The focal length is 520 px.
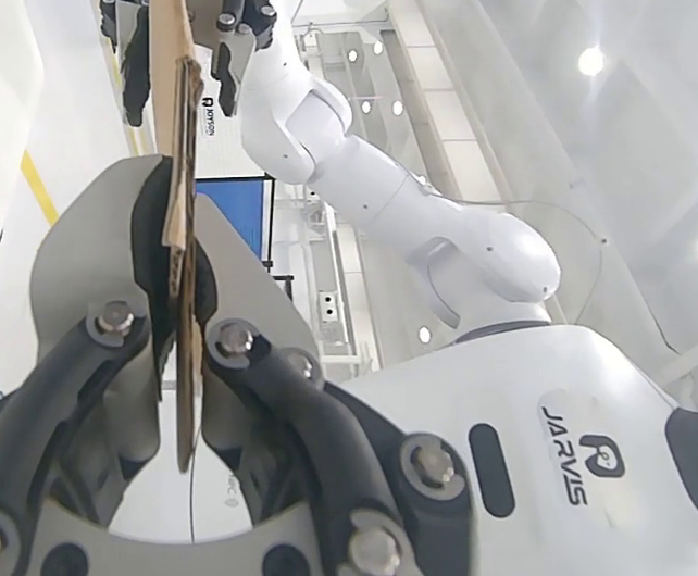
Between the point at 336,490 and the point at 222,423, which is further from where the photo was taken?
the point at 222,423

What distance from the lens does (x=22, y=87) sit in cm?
50.5

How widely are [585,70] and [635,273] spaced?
5.413 ft

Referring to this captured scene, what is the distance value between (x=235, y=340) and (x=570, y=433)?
1.442ft

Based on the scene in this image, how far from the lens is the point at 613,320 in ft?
16.079

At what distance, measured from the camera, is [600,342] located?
58.0cm

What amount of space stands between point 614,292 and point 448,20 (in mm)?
3324

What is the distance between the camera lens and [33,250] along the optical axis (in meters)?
1.884

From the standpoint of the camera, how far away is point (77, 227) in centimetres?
9.8

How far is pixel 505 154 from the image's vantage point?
5692mm

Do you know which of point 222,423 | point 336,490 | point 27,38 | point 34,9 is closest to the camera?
point 336,490

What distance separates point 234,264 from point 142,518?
0.478 metres

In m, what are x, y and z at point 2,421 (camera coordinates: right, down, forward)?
(-0.047, 0.020, 0.066)

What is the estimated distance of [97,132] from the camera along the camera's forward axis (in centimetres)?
281.3

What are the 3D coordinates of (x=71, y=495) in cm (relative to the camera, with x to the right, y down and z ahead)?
(-3.9, 3.1, 7.2)

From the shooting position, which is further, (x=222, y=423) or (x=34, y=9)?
(x=34, y=9)

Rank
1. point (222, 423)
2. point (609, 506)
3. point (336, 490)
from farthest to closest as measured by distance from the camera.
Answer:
point (609, 506) > point (222, 423) > point (336, 490)

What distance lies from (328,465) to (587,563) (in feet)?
1.432

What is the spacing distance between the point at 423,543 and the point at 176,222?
0.228 ft

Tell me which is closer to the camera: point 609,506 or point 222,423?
point 222,423

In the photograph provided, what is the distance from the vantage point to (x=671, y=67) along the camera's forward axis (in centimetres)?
402.2

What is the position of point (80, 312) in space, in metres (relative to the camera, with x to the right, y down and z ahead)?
(-0.047, 0.006, 0.088)

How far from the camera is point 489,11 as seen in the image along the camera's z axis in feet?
18.215
